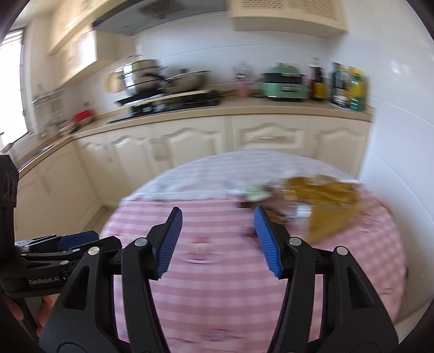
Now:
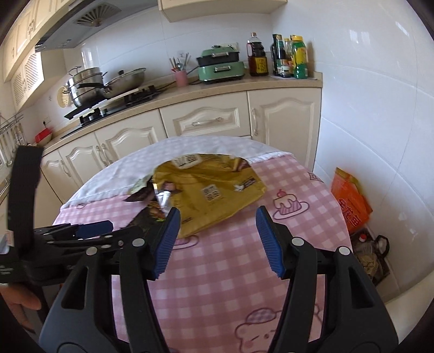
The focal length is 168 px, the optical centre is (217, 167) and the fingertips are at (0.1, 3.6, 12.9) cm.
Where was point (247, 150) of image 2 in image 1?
[331, 175]
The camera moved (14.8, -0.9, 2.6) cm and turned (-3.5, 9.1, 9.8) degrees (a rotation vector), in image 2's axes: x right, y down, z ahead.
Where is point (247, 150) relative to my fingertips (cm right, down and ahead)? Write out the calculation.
Same point in image 1: (331, 175)
Lens distortion: too large to triangulate
Depth ≈ 34.1 cm
Right of the camera = (x - centre x) · depth / focal length = (247 - 217) · 34.1 / 168 = 6.1 cm
Down from the camera = (y - centre y) · depth / focal length = (150 - 167) · 34.1 / 168 = -3.5 cm
From the fingertips = (right, down, depth) - fingertips = (6.1, -3.5, 34.1) - (0.1, 3.6, 12.9) = (6.0, -7.1, 21.2) cm
Between the fingers? no
